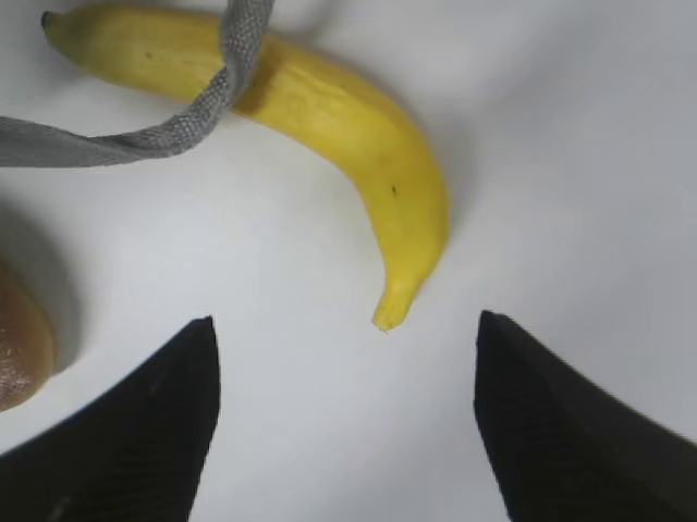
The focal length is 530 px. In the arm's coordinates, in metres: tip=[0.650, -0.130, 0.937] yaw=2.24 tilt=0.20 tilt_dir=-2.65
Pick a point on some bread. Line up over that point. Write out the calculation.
Bread: at (16, 348)
Going straight down, the gripper lands at: (329, 224)
Offset right in the picture ≈ -0.133 m
Offset up in the picture ≈ -0.044 m
Picture right, in the arm's axes = (cos(yaw), sin(yaw)) = (cos(2.24), sin(2.24)) = (-0.620, 0.784)
Picture up, in the arm's axes = (-sin(yaw), cos(yaw)) = (-0.784, -0.620)
Move = offset right × picture right + offset up × picture up = -0.133 × (-0.620, 0.784) + (-0.044) × (-0.784, -0.620) = (0.117, -0.077) m
Target = tip + move = (0.650, -0.130) + (0.117, -0.077) = (0.767, -0.207) m
Length of the move = √(0.117² + (-0.077)²) = 0.140 m
Already lined up (within 0.02 m)? 0.140 ≥ 0.02, so no
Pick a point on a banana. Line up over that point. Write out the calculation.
Banana: at (326, 120)
Going straight down, the gripper lands at: (329, 224)
Offset right in the picture ≈ -0.002 m
Offset up in the picture ≈ 0.051 m
Picture right, in the arm's axes = (cos(yaw), sin(yaw)) = (cos(2.24), sin(2.24)) = (-0.620, 0.784)
Picture up, in the arm's axes = (-sin(yaw), cos(yaw)) = (-0.784, -0.620)
Move = offset right × picture right + offset up × picture up = -0.002 × (-0.620, 0.784) + 0.051 × (-0.784, -0.620) = (-0.039, -0.033) m
Target = tip + move = (0.650, -0.130) + (-0.039, -0.033) = (0.611, -0.163) m
Length of the move = √((-0.039)² + (-0.033)²) = 0.051 m
Already lined up (within 0.02 m)? 0.051 ≥ 0.02, so no
